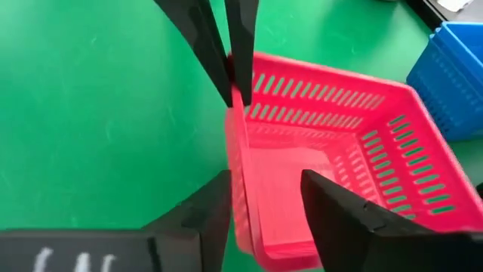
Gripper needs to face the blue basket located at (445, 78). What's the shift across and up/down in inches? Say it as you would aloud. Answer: right eight inches; up one inch
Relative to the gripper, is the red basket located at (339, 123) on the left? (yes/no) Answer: no
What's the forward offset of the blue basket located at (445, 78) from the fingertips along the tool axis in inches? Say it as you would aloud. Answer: six inches
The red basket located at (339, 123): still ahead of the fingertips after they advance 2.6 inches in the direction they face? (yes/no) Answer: yes
